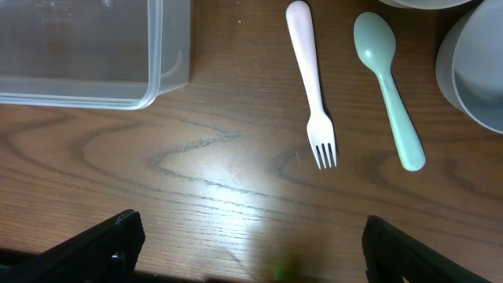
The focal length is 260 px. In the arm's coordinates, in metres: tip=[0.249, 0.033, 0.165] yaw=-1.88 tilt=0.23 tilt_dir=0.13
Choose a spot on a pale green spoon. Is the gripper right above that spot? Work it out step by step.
Pale green spoon: at (374, 36)
Going straight down, the gripper lands at: (266, 136)
Offset right in the image ≈ 0.095 m
Offset up in the image ≈ 0.096 m
Image right, in the arm's axes = (cos(yaw), sin(yaw)) = (cos(-1.88), sin(-1.88)) = (-0.304, -0.953)
Image up, in the arm's axes = (-sin(yaw), cos(yaw)) = (0.953, -0.304)
Move = offset right · image right + offset up · image up = 0.095 · (-0.304, -0.953) + 0.096 · (0.953, -0.304) = (0.063, -0.120) m
Target = tip + move = (0.249, 0.033) + (0.063, -0.120) = (0.312, -0.087) m
Length of the move = √(0.063² + (-0.120)²) = 0.136 m
Lined up (within 0.02 m)? 0.136 ≥ 0.02, so no
